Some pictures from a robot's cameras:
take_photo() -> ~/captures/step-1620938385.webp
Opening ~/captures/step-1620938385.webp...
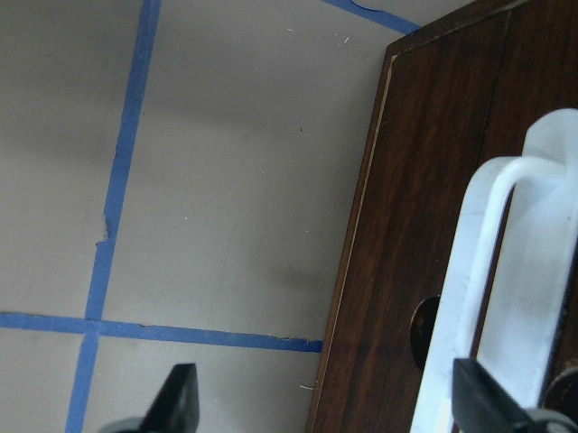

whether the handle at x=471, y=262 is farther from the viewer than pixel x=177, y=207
No.
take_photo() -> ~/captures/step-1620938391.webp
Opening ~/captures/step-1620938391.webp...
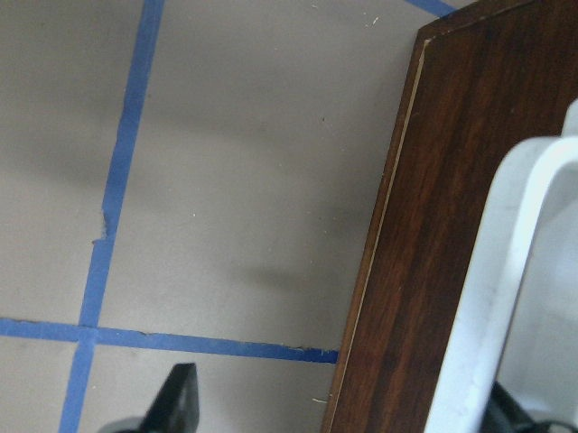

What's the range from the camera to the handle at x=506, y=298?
111 millimetres.
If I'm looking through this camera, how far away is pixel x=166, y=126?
231 millimetres.
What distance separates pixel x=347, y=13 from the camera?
255 millimetres.
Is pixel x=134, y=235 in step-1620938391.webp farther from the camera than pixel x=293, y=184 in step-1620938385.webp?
No.
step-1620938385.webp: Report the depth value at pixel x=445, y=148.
221 millimetres.
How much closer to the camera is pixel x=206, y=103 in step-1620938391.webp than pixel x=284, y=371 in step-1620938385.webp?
72 millimetres.
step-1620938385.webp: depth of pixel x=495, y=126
192 millimetres.
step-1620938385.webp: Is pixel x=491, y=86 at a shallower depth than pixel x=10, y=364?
Yes.
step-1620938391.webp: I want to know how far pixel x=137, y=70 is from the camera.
222 millimetres.
